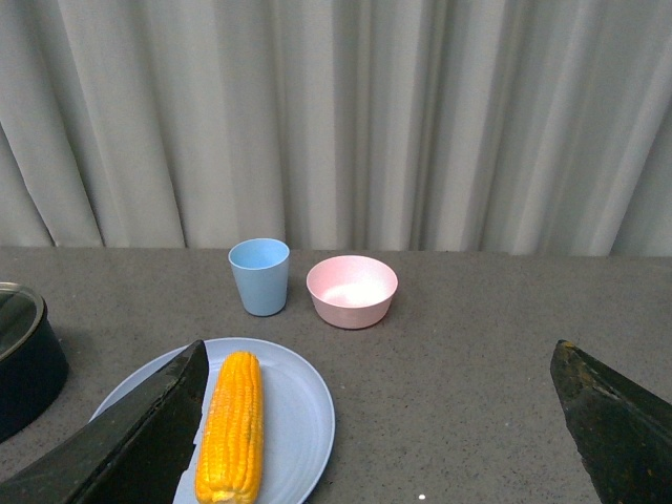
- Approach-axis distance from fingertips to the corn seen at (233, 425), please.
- I'd say 15.8cm.
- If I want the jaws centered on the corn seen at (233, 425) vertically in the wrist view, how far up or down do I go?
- Target offset 23.1cm down.
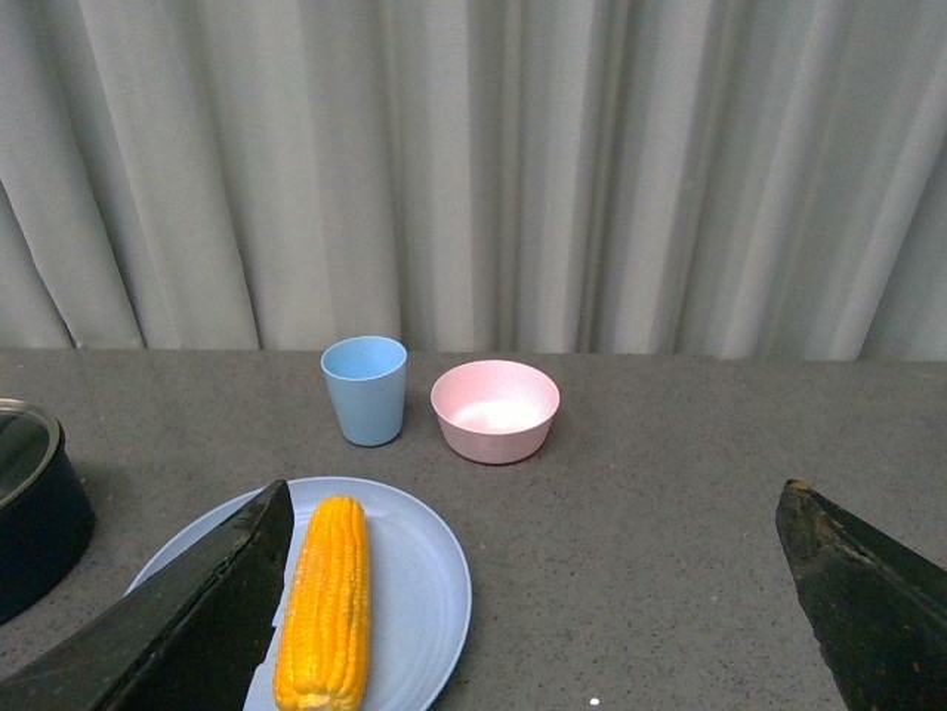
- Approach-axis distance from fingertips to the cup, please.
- I'd say 35.4cm.
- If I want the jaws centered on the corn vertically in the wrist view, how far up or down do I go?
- Target offset 23.0cm down.
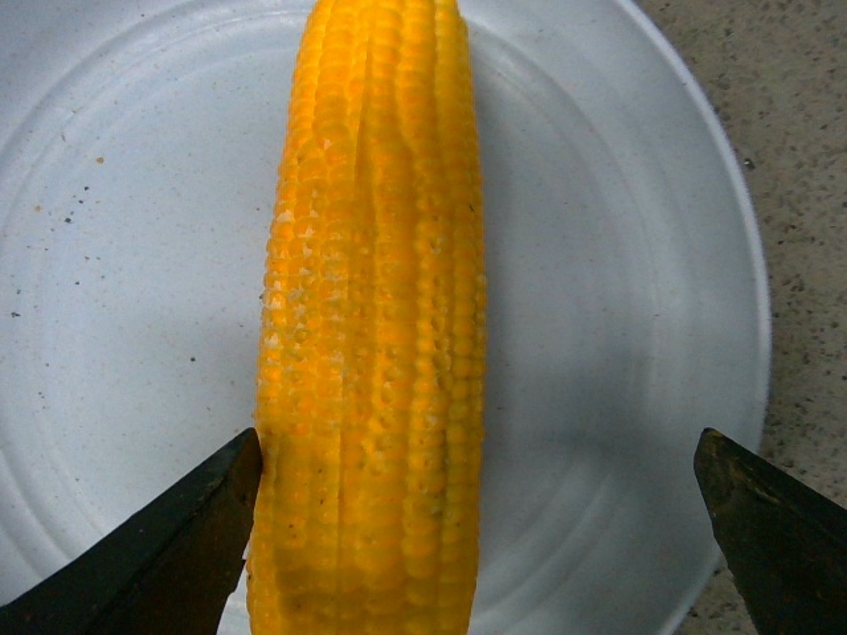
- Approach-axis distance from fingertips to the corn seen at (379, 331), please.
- I'd say 0.7cm.
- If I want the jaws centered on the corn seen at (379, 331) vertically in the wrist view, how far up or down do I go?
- Target offset 2.0cm up.
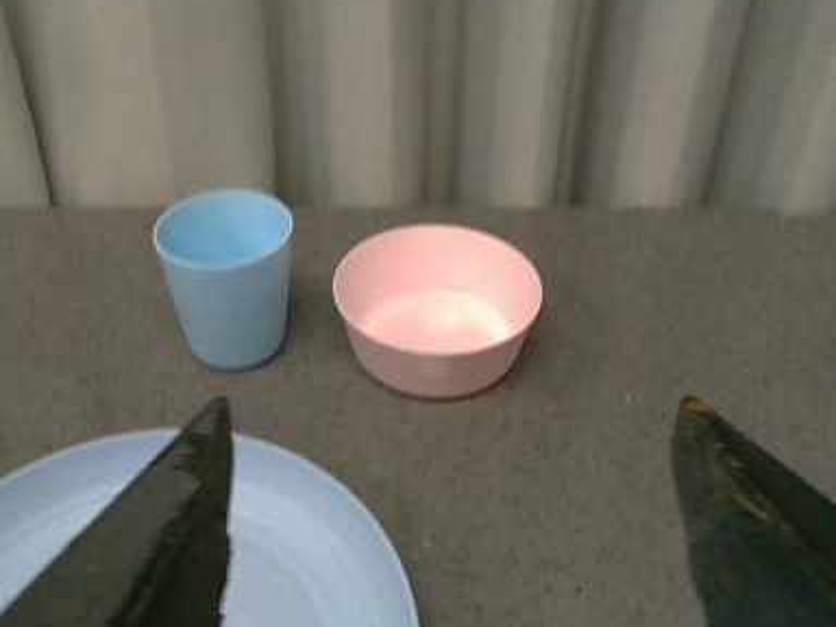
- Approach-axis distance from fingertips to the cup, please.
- I'd say 30.5cm.
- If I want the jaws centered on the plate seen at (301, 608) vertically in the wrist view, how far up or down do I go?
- Target offset 25.4cm down.
